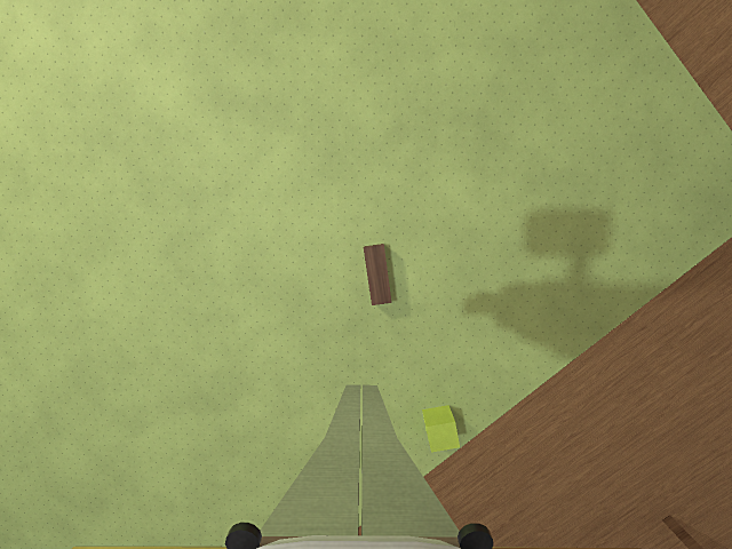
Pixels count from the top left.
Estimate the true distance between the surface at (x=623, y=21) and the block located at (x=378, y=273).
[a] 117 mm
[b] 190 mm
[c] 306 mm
c

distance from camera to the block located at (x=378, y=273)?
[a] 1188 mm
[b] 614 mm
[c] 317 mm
c

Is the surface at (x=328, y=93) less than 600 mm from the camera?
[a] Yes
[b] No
a

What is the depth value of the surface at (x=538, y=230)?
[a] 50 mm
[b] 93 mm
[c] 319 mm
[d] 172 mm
c

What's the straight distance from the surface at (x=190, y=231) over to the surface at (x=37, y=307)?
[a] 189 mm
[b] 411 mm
a

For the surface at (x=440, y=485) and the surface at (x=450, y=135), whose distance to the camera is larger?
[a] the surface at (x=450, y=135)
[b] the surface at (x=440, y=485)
b

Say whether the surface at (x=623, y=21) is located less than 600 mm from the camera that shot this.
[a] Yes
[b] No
a

